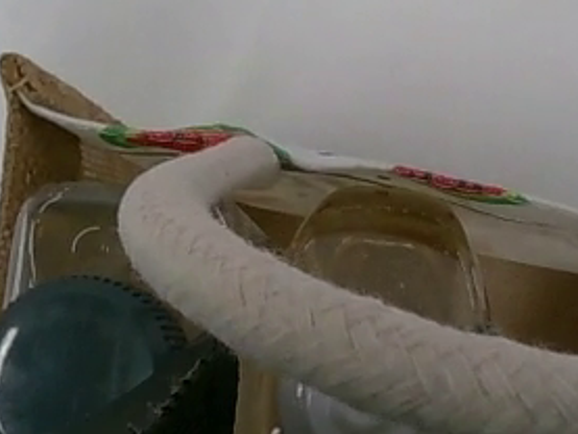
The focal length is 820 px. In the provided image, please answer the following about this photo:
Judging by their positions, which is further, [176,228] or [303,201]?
[303,201]

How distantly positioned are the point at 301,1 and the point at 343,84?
4.0 cm

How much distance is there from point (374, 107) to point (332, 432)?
211 mm

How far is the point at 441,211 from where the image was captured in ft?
0.579

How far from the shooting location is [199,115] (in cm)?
33.5

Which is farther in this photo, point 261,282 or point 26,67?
point 26,67

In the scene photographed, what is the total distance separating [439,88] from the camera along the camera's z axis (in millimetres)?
326

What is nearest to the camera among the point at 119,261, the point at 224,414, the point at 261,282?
the point at 261,282

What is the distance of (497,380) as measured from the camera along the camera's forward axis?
7.6cm

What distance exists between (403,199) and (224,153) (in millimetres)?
44

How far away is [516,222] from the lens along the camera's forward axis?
0.568 ft

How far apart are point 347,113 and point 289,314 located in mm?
253

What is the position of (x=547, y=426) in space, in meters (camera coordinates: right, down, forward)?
(0.024, 0.020, 0.075)

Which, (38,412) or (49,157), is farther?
(49,157)

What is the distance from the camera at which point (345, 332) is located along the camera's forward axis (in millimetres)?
80

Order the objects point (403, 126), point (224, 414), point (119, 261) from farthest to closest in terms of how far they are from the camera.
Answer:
point (403, 126)
point (119, 261)
point (224, 414)

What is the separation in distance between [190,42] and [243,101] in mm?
33

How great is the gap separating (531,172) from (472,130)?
0.028 metres

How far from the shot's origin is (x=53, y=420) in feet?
0.459

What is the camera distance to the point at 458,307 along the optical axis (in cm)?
16.9

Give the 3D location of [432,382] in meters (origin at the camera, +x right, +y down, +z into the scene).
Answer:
(0.014, 0.016, 0.077)

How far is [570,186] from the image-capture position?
314 millimetres

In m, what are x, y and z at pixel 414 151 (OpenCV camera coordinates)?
(0.050, -0.026, 0.323)
